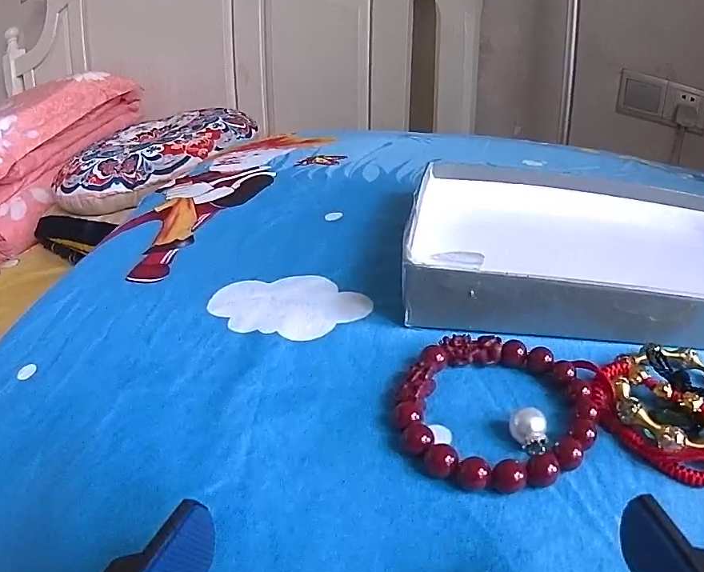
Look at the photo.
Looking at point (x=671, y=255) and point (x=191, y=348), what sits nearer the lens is point (x=191, y=348).
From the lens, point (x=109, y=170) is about 27.0 inches away.
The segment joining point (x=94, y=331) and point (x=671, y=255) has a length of 14.6 inches.
